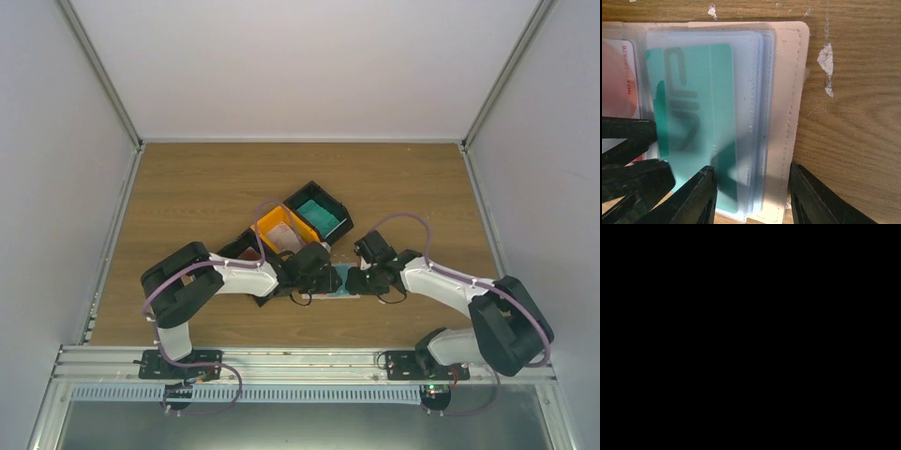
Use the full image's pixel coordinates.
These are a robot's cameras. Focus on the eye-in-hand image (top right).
In the end effector's frame, what displacement reaches the open card holder near (786, 93)? (in centimetres) Round it.

The fingertips need to go 1 centimeter right, 4 centimeters up and 1 centimeter forward.

